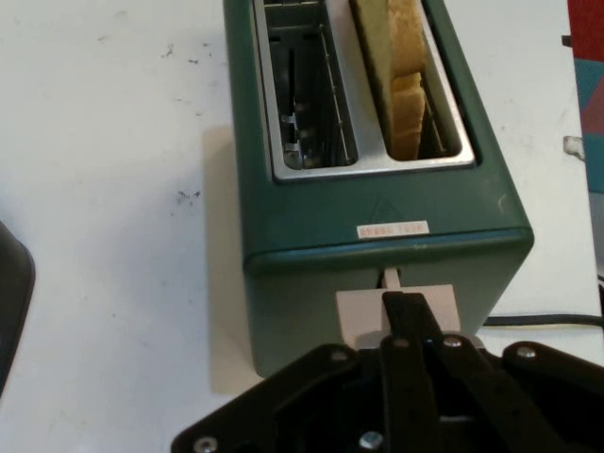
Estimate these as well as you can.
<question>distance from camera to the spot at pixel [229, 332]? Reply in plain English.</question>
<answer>Roughly 38.4 centimeters.</answer>
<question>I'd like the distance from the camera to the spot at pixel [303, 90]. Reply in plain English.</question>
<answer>Looks like 38.1 centimeters.</answer>
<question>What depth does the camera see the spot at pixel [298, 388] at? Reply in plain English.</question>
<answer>Close to 12.3 centimeters.</answer>
